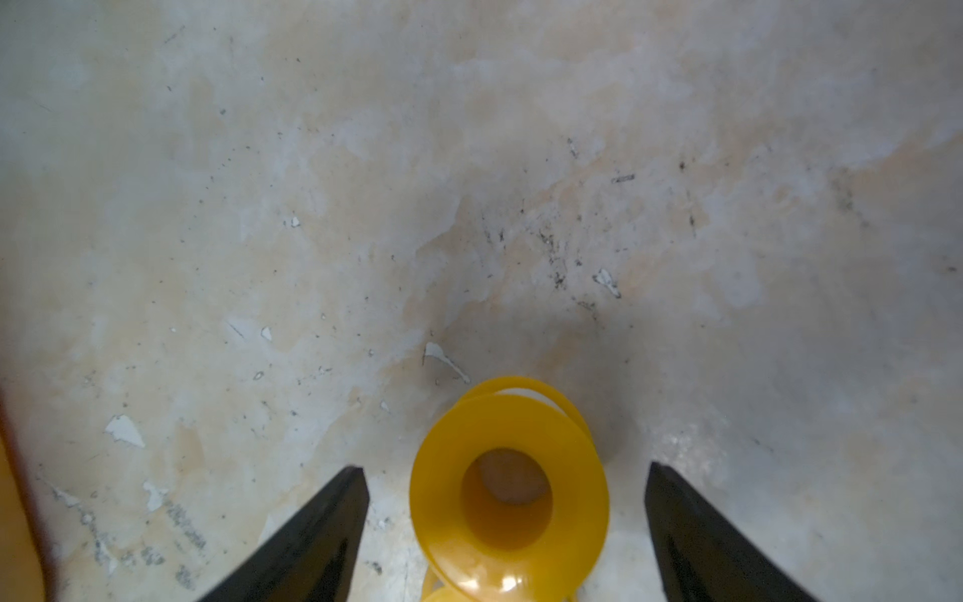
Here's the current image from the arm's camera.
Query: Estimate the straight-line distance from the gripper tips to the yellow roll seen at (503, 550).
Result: Something like 1.7 cm.
